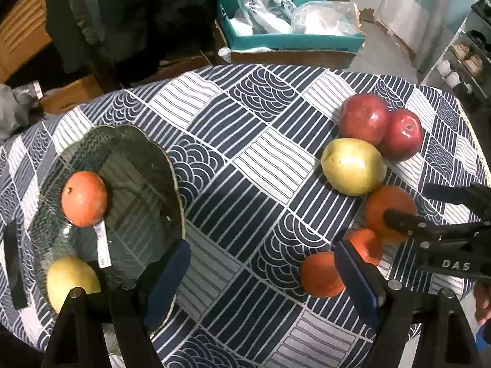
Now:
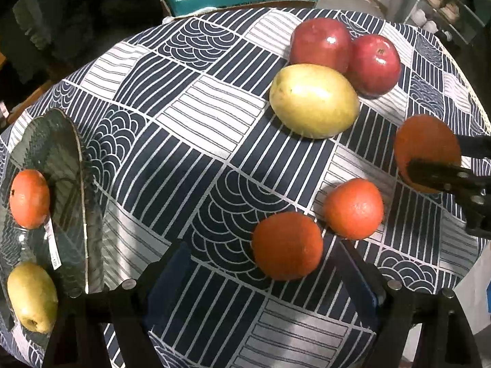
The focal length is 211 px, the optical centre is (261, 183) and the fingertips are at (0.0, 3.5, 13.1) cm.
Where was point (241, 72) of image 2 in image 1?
[299, 129]
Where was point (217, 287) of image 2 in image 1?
[269, 298]
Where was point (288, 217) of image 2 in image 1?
[325, 253]
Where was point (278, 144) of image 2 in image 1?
[323, 196]
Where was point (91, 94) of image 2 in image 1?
[161, 117]
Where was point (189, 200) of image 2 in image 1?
[258, 233]
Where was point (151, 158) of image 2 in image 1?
[229, 194]
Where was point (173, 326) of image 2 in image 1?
[230, 327]
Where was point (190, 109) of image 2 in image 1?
[260, 157]
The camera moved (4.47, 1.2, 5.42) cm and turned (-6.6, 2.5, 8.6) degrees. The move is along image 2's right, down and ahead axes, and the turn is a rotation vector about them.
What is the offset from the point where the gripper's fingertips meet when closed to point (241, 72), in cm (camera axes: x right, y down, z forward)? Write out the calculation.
Same point in image 1: (299, 129)
Lens distortion: too large to triangulate
Estimated depth ≈ 19.4 cm
Right of the camera ≈ -2.0 cm
Down from the camera ≈ -11.4 cm
Offset = (right, down, depth) - fingertips = (-2.0, -11.4, 19.4) - (0.0, 3.5, 13.1) = (-2.0, -14.9, 6.3) cm
Would the fingertips close on that exact spot? no
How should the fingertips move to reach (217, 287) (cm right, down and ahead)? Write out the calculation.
Same point in image 1: (269, 298)
Lens distortion: too large to triangulate
Estimated depth ≈ 13.0 cm
Right of the camera ≈ -3.0 cm
Down from the camera ≈ 7.1 cm
Offset = (right, down, depth) - fingertips = (-3.0, 7.1, 13.0) - (0.0, 3.5, 13.1) = (-3.0, 3.6, -0.1) cm
Would the fingertips close on that exact spot? no
